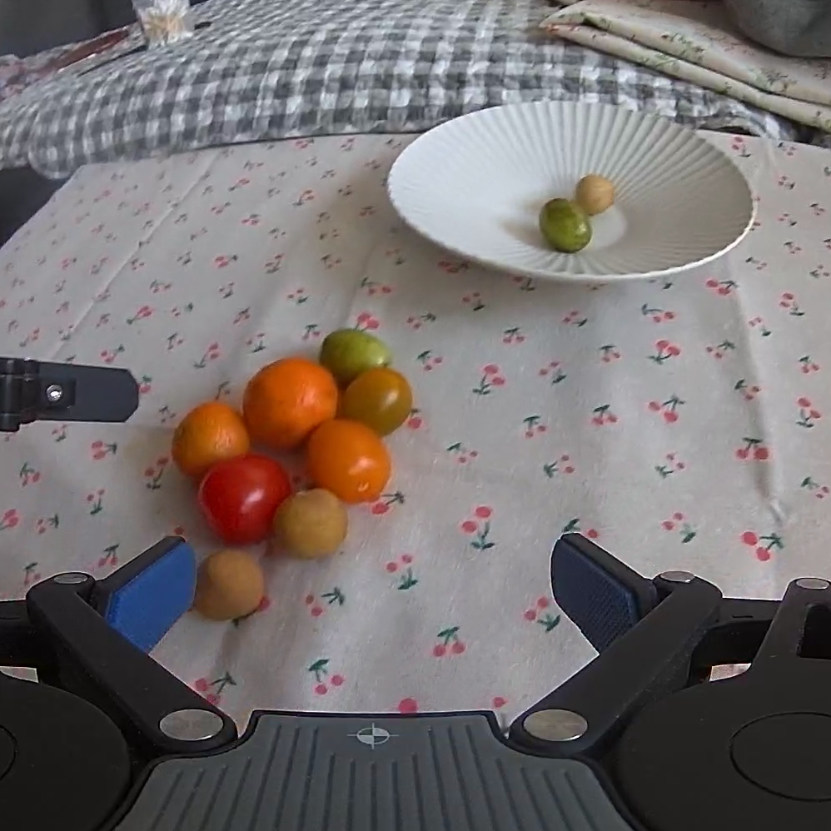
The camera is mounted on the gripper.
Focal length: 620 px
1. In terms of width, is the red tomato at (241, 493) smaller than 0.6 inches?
No
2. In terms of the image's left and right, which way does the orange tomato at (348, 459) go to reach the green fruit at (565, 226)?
right
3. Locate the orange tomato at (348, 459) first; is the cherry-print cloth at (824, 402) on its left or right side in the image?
right
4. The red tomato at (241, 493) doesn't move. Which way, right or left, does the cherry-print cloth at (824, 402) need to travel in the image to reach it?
left
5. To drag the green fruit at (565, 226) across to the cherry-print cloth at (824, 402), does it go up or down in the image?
down
